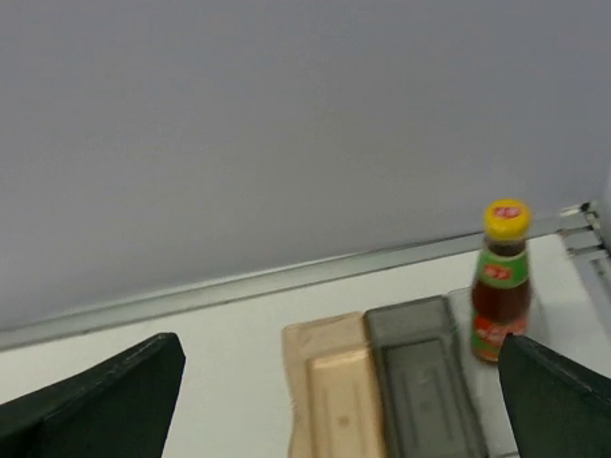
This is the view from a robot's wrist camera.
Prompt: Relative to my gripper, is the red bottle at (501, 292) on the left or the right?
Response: right

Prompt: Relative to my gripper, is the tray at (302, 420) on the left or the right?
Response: left

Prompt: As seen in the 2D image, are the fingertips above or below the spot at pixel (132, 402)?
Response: above

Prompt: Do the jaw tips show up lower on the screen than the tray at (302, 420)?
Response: no

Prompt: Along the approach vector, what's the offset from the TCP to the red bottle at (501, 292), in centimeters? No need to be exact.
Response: 18 cm

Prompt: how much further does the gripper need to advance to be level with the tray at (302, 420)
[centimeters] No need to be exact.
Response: 14 cm

